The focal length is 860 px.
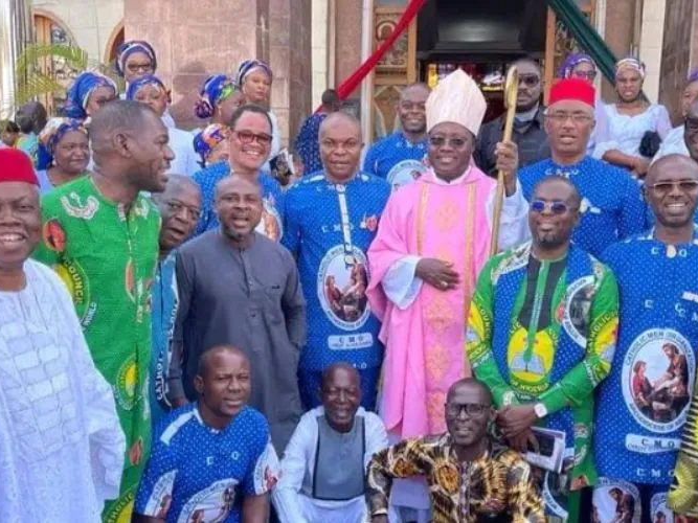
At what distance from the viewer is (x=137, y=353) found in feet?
9.77

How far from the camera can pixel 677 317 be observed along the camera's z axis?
3.17 meters

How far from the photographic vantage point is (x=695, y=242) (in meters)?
3.24

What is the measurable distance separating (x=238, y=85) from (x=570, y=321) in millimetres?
3234

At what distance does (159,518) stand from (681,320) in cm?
210

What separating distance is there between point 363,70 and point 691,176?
5.95 metres

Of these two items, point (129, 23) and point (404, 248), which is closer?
point (404, 248)

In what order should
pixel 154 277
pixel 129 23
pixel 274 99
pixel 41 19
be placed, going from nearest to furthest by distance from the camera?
pixel 154 277, pixel 129 23, pixel 274 99, pixel 41 19

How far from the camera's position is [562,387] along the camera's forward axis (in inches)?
129

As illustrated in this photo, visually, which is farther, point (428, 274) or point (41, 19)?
point (41, 19)

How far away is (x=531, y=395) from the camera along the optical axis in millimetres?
3366

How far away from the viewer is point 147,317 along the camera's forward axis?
9.89 ft

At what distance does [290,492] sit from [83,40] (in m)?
12.0

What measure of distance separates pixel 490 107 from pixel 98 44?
21.3 ft

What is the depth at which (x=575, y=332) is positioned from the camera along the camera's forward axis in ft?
10.9

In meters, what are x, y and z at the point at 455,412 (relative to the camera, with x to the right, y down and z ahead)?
(0.42, 0.59, 3.36)

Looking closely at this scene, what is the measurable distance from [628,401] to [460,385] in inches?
24.9

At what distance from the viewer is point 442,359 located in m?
3.89

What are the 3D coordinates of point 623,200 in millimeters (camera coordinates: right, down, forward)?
(1220, -272, 3811)

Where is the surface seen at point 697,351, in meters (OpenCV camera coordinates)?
(1.29, 0.34, 3.17)

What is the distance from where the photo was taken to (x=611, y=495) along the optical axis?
3.32m

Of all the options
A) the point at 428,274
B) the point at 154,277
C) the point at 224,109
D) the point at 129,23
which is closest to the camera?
the point at 154,277
